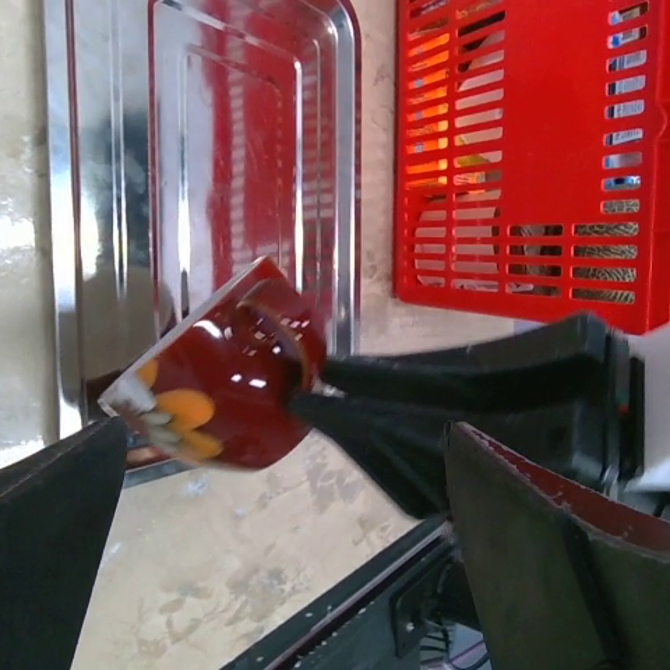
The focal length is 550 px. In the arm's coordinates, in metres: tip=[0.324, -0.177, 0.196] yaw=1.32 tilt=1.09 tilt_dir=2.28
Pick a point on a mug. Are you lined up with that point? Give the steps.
Mug: at (224, 384)
Where the gripper would land if lowered vertically: (19, 380)
Error right in the image ≈ 0.038 m
Error up in the image ≈ 0.004 m
Image right, in the arm's axes = (cos(yaw), sin(yaw)) = (cos(1.32), sin(1.32)) = (0.248, 0.969)
Image up, in the arm's axes = (-sin(yaw), cos(yaw)) = (-0.969, 0.248)
Move = error right · image right + error up · image up = 0.038 · (0.248, 0.969) + 0.004 · (-0.969, 0.248) = (0.006, 0.038) m
New position = tip + move = (0.324, -0.177) + (0.006, 0.038) = (0.330, -0.139) m
Length of the move = √(0.006² + 0.038²) = 0.038 m
Lined up (within 0.02 m)? 0.038 ≥ 0.02, so no
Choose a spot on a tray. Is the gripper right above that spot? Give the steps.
Tray: at (235, 126)
Where the gripper would land if lowered vertically: (19, 380)
Error right in the image ≈ 0.136 m
Error up in the image ≈ 0.161 m
Image right, in the arm's axes = (cos(yaw), sin(yaw)) = (cos(1.32), sin(1.32)) = (0.248, 0.969)
Image up, in the arm's axes = (-sin(yaw), cos(yaw)) = (-0.969, 0.248)
Move = error right · image right + error up · image up = 0.136 · (0.248, 0.969) + 0.161 · (-0.969, 0.248) = (-0.122, 0.172) m
New position = tip + move = (0.324, -0.177) + (-0.122, 0.172) = (0.202, -0.005) m
Length of the move = √((-0.122)² + 0.172²) = 0.211 m
Lined up (within 0.02 m)? 0.211 ≥ 0.02, so no
